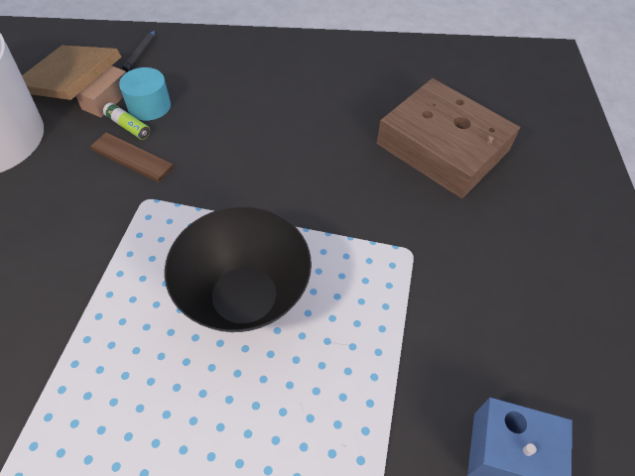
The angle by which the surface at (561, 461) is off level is 0 degrees.
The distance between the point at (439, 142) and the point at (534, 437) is 0.327 m.
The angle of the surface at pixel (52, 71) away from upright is 73 degrees.
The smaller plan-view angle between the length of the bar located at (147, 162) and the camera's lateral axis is 29 degrees.
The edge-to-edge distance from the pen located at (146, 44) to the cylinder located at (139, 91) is 0.046 m.
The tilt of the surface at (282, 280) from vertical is 34 degrees.
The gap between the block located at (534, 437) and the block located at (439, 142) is 0.245 m.
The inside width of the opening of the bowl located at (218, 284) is 0.127 m.
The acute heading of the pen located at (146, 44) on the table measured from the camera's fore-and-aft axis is 13 degrees.
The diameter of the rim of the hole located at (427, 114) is 0.013 m.
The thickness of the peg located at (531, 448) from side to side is 0.007 m.
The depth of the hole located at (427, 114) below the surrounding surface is 0.005 m.
